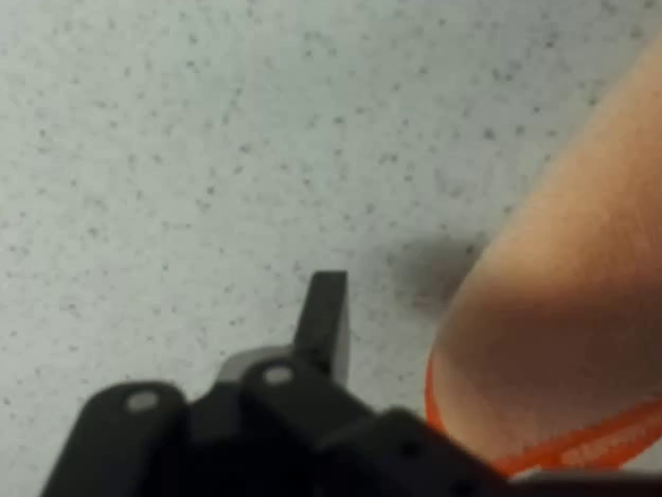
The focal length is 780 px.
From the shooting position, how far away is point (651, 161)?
0.476 ft

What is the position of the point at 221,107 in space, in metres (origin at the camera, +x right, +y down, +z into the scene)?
(-0.024, -0.031, 0.173)

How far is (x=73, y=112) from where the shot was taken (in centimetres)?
18.4

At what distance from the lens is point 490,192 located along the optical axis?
0.547 ft

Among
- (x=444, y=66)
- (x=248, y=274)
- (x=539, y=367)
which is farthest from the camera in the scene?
(x=248, y=274)

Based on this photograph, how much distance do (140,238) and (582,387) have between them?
113mm

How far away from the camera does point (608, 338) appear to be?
0.168 meters

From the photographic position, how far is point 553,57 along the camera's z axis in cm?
14.7

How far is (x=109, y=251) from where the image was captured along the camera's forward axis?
0.205 meters

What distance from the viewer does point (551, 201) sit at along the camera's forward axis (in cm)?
15.9

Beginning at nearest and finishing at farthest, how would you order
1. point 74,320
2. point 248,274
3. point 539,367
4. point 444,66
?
point 444,66 < point 539,367 < point 248,274 < point 74,320

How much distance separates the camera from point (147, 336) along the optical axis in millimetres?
218

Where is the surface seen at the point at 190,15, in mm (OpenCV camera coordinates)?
(-29, -49, 162)

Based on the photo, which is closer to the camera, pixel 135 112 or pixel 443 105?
pixel 443 105

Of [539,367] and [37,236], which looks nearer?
[539,367]

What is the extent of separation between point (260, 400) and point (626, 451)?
0.111m

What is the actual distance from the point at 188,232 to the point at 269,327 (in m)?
0.033

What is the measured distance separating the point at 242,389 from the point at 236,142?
0.076 metres

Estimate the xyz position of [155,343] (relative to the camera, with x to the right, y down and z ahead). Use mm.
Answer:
(-47, 26, 219)

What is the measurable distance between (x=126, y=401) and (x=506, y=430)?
10.6cm

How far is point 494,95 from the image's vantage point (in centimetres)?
15.4

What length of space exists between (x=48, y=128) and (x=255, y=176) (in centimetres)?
5.1

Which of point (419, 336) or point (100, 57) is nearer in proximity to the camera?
point (100, 57)
